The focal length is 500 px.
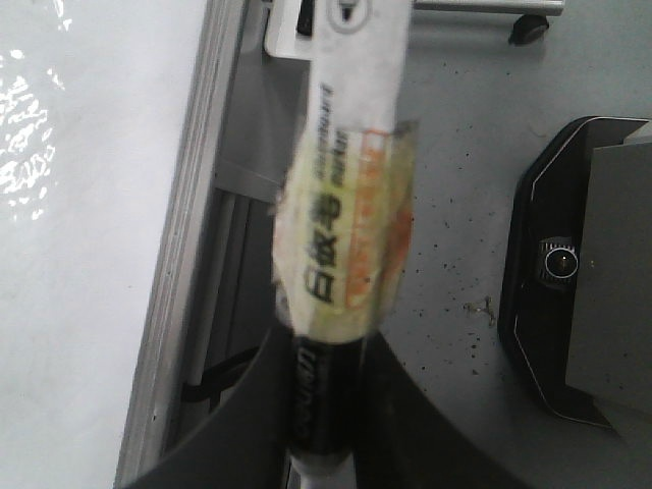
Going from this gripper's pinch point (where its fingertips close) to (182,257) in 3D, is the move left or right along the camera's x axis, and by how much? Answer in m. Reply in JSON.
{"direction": "left", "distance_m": 0.070}

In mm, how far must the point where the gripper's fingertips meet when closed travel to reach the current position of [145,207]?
150

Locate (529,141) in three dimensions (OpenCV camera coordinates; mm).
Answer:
(390, -160, 974)

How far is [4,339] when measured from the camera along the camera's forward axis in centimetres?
20.5

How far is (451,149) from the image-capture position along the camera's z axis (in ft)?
3.305

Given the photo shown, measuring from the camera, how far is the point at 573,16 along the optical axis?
0.978 m

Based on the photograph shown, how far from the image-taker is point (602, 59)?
0.963 m

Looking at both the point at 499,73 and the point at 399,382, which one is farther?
the point at 499,73

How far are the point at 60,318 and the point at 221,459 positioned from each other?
0.181 m

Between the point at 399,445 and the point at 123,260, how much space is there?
19.0 centimetres

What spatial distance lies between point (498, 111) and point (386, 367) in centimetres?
98.7

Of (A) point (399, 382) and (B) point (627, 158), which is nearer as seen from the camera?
(A) point (399, 382)

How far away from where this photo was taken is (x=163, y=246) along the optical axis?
240 mm

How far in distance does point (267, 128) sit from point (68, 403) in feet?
0.854

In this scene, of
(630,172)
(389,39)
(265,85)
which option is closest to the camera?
(389,39)

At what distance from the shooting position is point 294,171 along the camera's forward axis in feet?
0.293

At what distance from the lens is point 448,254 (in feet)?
3.252

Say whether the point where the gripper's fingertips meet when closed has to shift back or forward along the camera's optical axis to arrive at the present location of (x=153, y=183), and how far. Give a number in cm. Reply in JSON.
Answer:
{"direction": "forward", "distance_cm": 11.9}

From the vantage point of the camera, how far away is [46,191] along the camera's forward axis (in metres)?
0.210

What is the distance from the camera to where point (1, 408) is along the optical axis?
0.206 meters

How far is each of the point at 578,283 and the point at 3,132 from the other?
771 millimetres

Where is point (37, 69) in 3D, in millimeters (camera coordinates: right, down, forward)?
(-117, -62, 204)

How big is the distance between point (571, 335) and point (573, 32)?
0.581 meters

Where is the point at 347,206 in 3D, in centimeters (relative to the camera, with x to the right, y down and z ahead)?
(0.4, -0.3, 8.4)

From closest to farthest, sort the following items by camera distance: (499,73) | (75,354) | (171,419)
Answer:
1. (75,354)
2. (171,419)
3. (499,73)

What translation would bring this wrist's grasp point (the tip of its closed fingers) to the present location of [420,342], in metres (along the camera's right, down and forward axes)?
(0.185, 0.201, 0.876)
